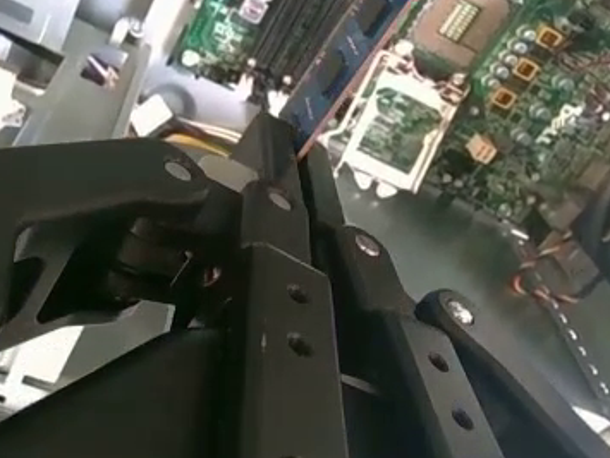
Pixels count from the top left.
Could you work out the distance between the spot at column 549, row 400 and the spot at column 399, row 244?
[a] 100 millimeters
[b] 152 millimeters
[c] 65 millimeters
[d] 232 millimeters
[d]

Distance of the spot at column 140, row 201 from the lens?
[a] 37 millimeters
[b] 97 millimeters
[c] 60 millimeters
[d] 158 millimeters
[b]

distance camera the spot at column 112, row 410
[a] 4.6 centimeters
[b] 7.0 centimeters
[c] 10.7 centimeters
[b]

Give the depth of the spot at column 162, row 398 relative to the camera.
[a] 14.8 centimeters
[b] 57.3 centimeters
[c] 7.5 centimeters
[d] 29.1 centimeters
[c]

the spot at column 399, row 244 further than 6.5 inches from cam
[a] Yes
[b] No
[a]

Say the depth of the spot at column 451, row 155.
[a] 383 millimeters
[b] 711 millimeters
[a]

